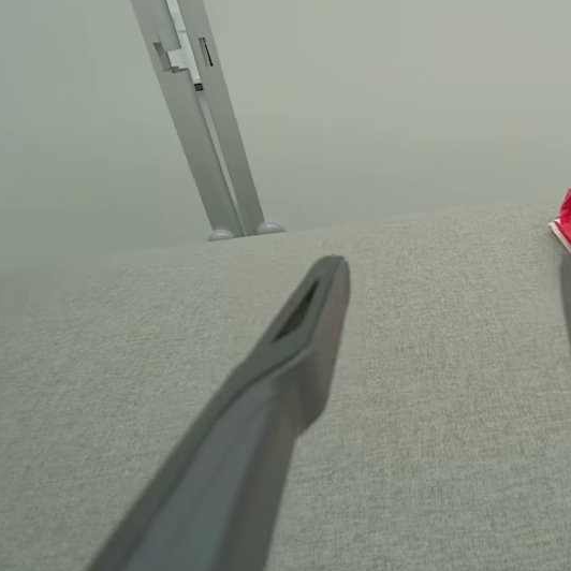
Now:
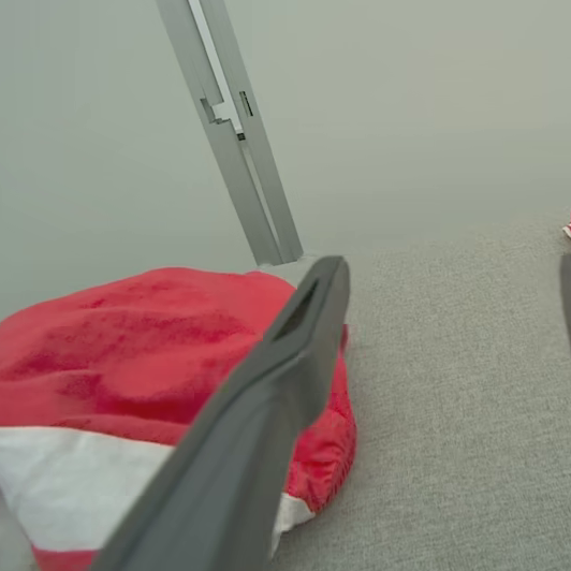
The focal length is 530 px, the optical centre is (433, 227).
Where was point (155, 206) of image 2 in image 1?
[101, 160]
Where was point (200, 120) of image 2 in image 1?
[153, 66]
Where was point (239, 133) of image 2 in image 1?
[197, 83]
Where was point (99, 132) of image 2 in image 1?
[39, 73]
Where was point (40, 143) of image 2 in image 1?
out of view
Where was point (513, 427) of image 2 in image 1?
[480, 474]
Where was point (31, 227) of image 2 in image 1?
out of view
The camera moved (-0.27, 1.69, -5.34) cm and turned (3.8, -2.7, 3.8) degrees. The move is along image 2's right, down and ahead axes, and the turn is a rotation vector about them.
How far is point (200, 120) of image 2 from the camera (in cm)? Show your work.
Match in image 1: (153, 66)
Lens distortion: small
Corrected for the turn = (153, 66) rotated by (-3.8, 2.7, -3.8) degrees = (180, 124)
Shift in x = 180 − 200 = -20 px
Pixels from centre = 180 − 433 = -253 px
Depth = (focal length × move right − pixels from centre × move ahead) ÷ shift = (530 × (-0.27) − (-253) × (-5.34)) ÷ (-20) = (-143.1 − 1351.02) ÷ (-20) = -1494.12 ÷ (-20) = 74.7 cm
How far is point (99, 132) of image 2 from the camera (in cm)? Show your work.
Match in image 1: (39, 73)
Lens distortion: too large to triangulate
Depth by eye ≈ 74.0 cm
